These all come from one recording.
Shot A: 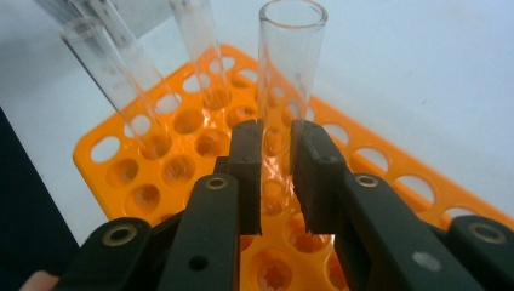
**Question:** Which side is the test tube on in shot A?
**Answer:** left

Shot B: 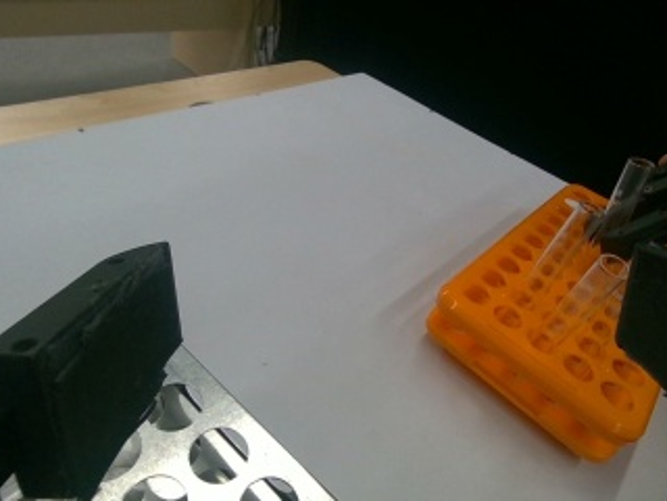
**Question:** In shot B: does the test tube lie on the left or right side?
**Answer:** right

